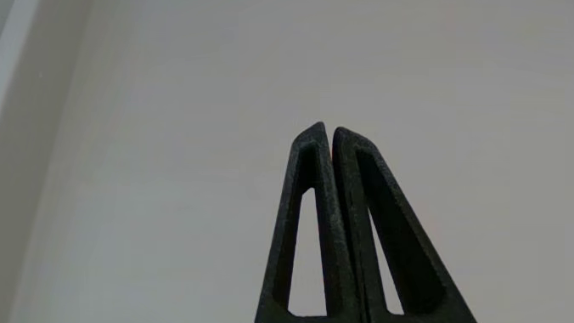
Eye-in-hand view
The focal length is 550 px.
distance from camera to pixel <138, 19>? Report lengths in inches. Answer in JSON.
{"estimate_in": 15.5}
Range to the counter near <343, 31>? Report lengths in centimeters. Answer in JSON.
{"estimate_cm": 39.1}
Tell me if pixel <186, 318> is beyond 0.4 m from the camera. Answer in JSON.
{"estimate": false}
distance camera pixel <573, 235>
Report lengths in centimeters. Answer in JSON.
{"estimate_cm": 30.5}
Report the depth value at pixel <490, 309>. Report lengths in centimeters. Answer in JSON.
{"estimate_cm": 28.2}
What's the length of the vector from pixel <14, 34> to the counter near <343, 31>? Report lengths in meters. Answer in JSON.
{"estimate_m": 0.212}
